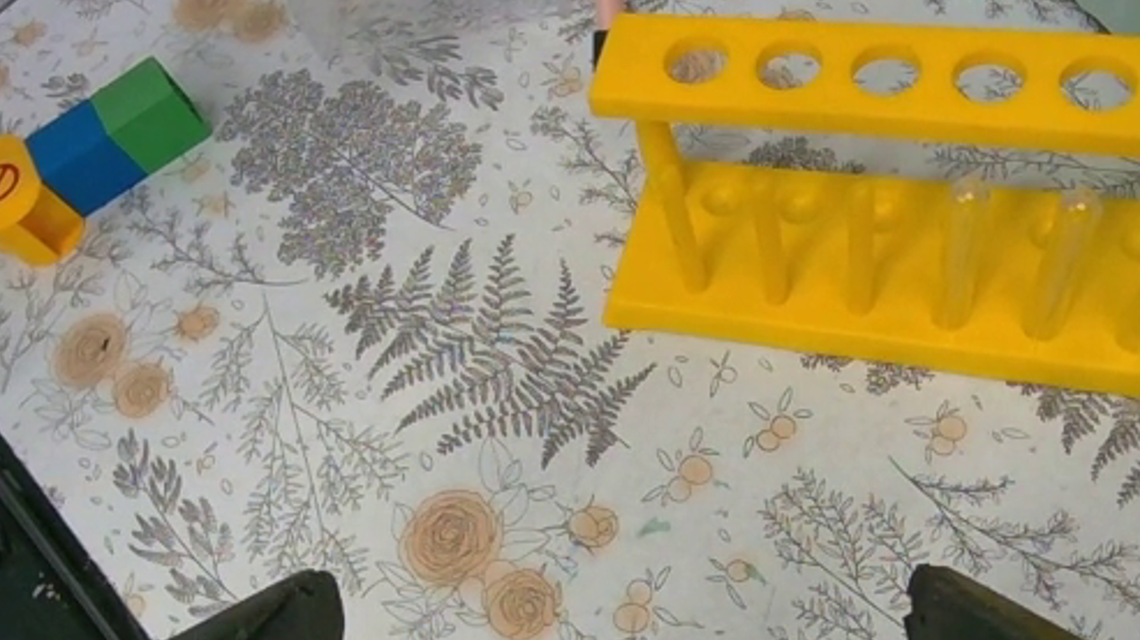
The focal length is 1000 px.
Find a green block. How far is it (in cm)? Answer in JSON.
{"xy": [158, 128], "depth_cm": 48.6}
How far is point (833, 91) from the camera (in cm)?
31.9
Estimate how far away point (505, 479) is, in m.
0.394
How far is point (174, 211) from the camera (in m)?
0.489
